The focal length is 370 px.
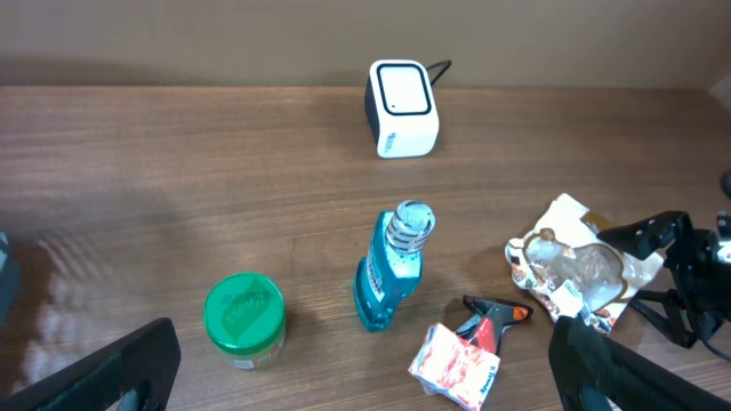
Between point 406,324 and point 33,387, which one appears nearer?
point 33,387

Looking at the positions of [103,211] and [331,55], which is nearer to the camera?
[103,211]

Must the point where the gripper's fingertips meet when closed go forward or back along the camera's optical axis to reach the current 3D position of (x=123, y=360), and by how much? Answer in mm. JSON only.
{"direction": "back", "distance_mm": 21}

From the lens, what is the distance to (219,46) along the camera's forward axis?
20.96 inches

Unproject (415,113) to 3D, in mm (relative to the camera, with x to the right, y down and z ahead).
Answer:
(67, -129, 515)

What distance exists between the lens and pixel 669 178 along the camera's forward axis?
2.076ft

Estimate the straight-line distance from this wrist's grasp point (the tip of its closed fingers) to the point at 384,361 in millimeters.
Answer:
316

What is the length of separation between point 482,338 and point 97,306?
0.390 metres

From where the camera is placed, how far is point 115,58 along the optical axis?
1.693 ft

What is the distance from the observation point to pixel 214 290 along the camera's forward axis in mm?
312

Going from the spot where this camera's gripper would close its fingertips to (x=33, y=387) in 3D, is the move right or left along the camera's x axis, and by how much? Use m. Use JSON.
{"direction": "left", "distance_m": 0.055}

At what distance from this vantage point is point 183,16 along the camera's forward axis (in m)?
0.489

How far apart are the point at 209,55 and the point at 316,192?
0.266 meters

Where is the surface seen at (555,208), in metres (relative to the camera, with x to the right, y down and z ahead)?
(0.276, 0.003, 0.540)

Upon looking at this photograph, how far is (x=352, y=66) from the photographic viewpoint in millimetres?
606

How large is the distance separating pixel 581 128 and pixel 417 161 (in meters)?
0.347

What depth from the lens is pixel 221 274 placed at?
40.7 centimetres

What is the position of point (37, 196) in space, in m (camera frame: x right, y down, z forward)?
(-0.380, -0.011, 0.423)

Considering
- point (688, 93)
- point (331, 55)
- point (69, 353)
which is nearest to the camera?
point (69, 353)

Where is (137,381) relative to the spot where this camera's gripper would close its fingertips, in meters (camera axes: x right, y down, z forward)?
(-0.049, 0.004, -0.016)

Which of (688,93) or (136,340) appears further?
(688,93)

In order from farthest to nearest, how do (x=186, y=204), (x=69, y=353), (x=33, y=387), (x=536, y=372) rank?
1. (x=186, y=204)
2. (x=536, y=372)
3. (x=69, y=353)
4. (x=33, y=387)

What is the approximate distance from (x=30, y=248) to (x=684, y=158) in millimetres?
991

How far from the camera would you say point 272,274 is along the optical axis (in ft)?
1.368

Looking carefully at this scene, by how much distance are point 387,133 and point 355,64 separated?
170 mm

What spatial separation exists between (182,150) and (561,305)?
1.692 ft

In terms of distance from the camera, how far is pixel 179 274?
0.400 meters
